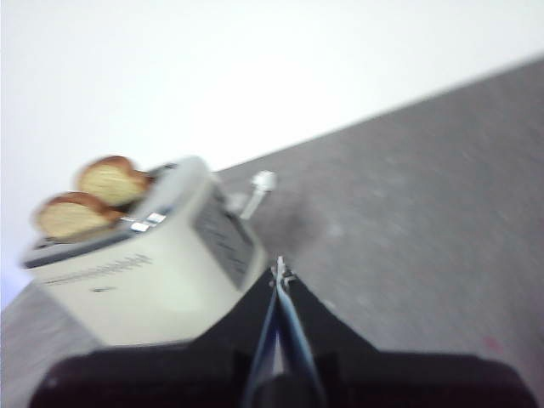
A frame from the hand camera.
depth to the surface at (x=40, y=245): 46 centimeters
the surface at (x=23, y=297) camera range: 86 centimeters
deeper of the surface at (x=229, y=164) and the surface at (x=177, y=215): The surface at (x=229, y=164)
